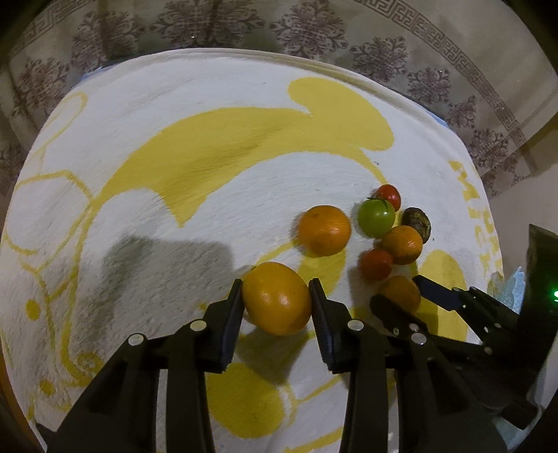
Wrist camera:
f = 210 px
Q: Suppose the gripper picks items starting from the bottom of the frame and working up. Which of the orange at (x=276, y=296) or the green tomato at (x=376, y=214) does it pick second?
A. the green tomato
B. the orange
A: A.
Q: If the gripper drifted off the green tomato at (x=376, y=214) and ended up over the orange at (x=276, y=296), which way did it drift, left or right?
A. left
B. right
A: A.
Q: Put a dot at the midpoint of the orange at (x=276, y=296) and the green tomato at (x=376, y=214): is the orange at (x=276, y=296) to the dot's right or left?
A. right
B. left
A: B.
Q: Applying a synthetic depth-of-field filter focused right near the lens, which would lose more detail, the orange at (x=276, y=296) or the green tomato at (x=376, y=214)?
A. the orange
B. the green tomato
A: B.
